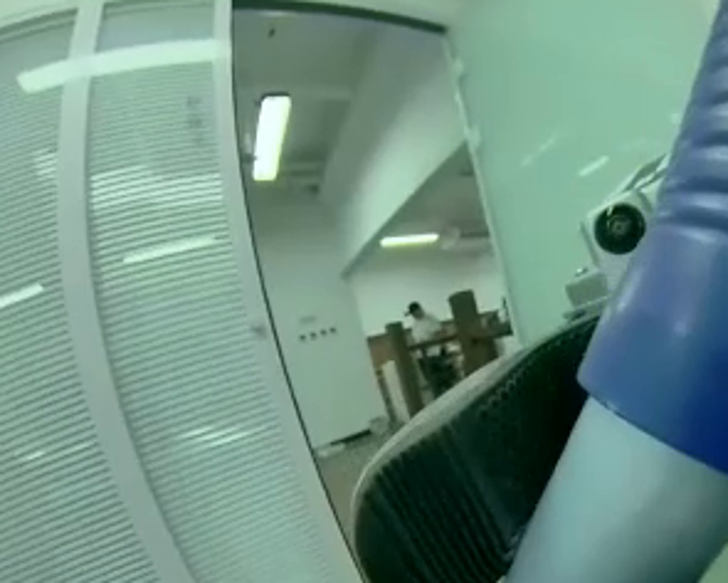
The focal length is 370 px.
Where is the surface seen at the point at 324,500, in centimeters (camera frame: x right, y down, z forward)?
(-14.9, 59.7, 102.0)

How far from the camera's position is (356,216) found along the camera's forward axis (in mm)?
4371

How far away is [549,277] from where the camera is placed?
1.23 m

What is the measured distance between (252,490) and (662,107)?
4.925ft

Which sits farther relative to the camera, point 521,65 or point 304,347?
point 304,347

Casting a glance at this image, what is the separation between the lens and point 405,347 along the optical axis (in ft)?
12.95

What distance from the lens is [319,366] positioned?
5011 millimetres

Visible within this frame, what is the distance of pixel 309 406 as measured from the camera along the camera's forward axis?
4850mm

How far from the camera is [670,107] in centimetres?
73.3

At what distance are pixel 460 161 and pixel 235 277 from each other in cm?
198.7

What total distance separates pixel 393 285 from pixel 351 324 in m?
0.78

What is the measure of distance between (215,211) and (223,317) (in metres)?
0.30

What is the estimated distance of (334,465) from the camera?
390.0 cm

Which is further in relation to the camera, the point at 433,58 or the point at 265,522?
the point at 433,58

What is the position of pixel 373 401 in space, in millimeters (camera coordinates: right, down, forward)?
(91, 1494, 5103)

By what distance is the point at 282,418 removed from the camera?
105.7 cm

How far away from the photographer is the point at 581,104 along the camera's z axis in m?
1.00

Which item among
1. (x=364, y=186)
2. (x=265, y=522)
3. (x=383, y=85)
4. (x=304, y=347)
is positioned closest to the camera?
(x=265, y=522)

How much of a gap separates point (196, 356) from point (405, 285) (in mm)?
4282

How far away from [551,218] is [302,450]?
1.09m

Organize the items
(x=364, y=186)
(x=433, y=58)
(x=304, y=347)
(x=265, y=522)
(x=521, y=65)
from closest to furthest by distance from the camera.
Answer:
(x=265, y=522)
(x=521, y=65)
(x=433, y=58)
(x=364, y=186)
(x=304, y=347)

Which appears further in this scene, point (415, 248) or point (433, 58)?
point (415, 248)

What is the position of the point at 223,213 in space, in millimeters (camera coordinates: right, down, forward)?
(-406, -229, 1152)
